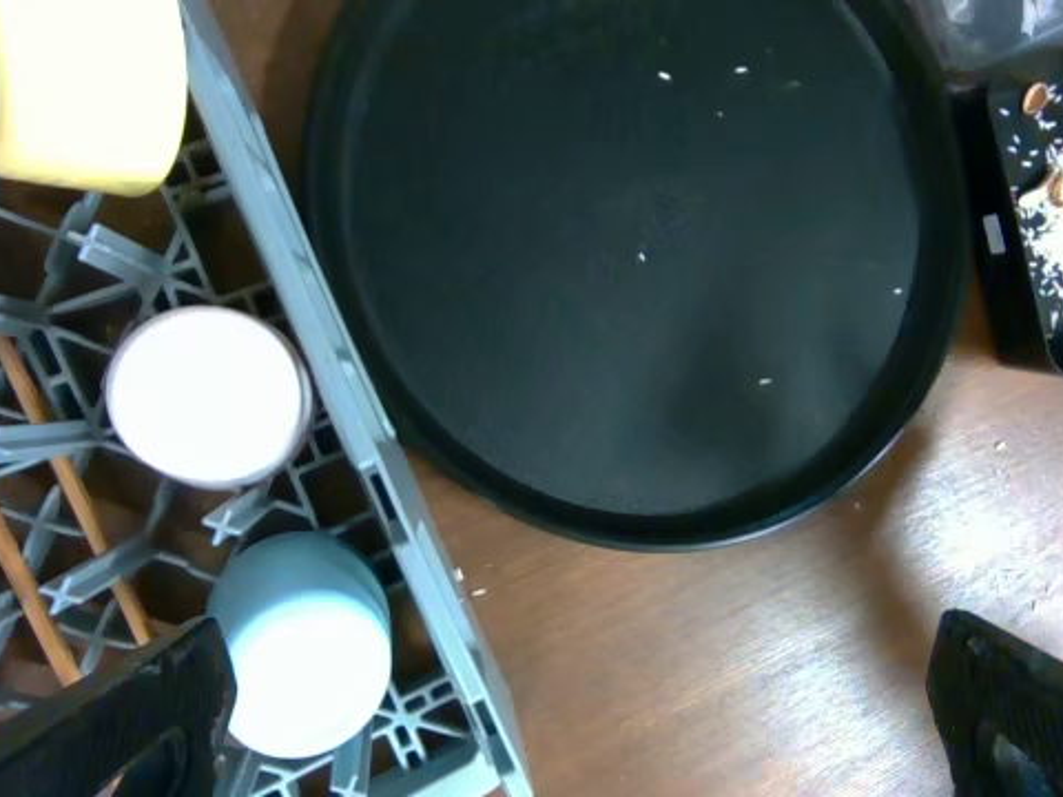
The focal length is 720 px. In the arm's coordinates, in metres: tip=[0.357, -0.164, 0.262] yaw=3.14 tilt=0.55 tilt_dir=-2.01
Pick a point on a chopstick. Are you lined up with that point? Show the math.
Chopstick: pixel (32, 399)
Spot straight below the gripper: (448, 484)
Error right in the image ≈ -0.173 m
Error up in the image ≈ 0.039 m
Image right, in the arm's axes = (cos(yaw), sin(yaw)) = (cos(3.14), sin(3.14)) = (-1.000, 0.002)
Image up, in the arm's axes = (-sin(yaw), cos(yaw)) = (-0.002, -1.000)
Move = error right × image right + error up × image up = -0.173 × (-1.000, 0.002) + 0.039 × (-0.002, -1.000) = (0.173, -0.039) m
Target = tip + move = (0.357, -0.164) + (0.173, -0.039) = (0.530, -0.203) m
Distance to move = √(0.173² + (-0.039)²) = 0.177 m
Lined up (within 0.02 m)? 0.177 ≥ 0.02, so no
